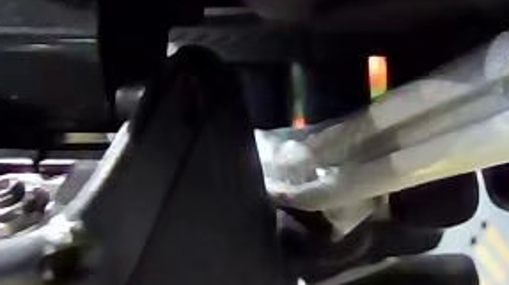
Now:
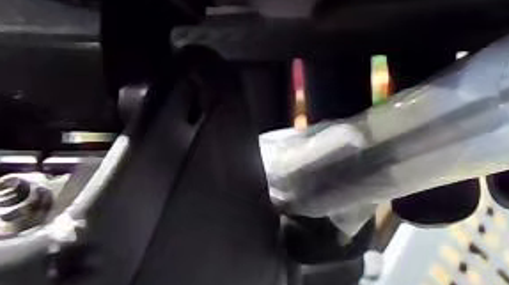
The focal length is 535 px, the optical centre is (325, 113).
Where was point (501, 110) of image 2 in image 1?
moved
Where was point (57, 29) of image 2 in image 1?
on the gripper
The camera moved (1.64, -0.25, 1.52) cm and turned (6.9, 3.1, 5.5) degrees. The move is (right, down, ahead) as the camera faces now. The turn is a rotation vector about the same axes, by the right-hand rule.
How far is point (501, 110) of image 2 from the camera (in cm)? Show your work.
Same point in image 1: it moved, so can't triangulate
Estimated depth ≈ 6.9 cm
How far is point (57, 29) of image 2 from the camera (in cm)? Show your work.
Same point in image 1: it moves with the camera, so can't triangulate
Estimated depth ≈ 5.9 cm
